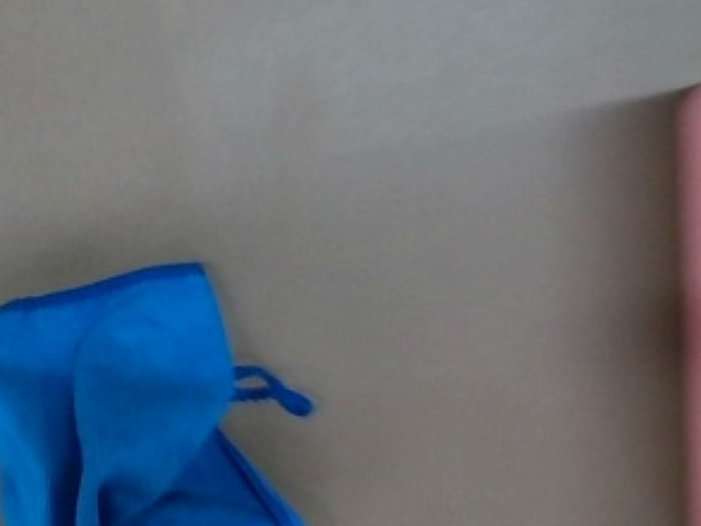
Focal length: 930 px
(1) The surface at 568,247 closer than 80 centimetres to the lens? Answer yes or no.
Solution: yes
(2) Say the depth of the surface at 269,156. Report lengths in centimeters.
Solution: 38
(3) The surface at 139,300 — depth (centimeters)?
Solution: 37
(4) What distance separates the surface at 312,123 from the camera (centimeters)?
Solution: 38
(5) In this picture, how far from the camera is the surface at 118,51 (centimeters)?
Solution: 36
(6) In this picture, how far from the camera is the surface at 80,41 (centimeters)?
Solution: 36
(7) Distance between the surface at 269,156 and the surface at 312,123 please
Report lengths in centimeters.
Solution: 2
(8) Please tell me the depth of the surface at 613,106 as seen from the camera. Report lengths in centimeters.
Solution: 39
